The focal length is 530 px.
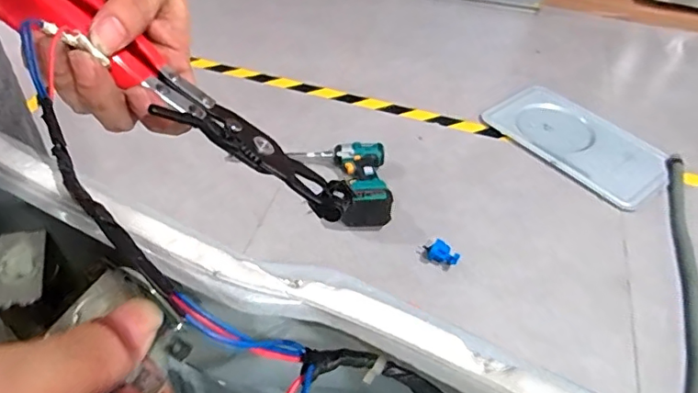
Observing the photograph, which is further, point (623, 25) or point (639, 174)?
point (623, 25)

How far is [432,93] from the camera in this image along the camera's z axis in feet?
5.477

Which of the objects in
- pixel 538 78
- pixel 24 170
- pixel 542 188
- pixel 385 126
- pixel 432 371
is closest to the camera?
pixel 432 371

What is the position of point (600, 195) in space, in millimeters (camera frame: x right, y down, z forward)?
(590, -5, 1362)

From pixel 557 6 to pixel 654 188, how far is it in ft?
3.306

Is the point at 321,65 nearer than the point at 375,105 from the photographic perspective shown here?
No

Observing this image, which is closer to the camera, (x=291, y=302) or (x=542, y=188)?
(x=291, y=302)

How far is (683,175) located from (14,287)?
1.545 m

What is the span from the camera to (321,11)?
1982 millimetres

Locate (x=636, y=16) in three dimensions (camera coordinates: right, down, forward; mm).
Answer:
(982, -628, 1977)

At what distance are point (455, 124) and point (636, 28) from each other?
864mm

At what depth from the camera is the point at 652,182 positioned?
139.7 cm

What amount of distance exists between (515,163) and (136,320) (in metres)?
1.375

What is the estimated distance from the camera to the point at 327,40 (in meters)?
1.903

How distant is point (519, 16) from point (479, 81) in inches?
16.22

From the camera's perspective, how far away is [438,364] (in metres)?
0.137

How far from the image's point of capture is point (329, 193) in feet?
0.933

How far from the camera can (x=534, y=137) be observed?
4.950 ft

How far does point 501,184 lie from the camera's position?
140.7 cm

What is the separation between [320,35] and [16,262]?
186.5 cm

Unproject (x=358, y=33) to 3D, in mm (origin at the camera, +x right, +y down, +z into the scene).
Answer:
(26, -584, 1905)

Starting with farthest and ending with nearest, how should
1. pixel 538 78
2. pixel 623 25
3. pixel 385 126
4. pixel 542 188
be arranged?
pixel 623 25 → pixel 538 78 → pixel 385 126 → pixel 542 188

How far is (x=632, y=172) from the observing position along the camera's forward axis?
56.09 inches
